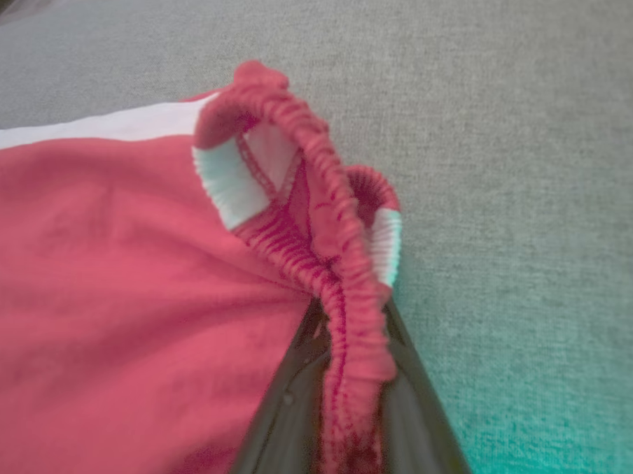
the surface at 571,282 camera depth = 9 cm
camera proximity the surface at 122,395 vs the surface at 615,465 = the surface at 615,465
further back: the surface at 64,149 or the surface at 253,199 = the surface at 64,149
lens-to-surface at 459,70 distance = 13 cm
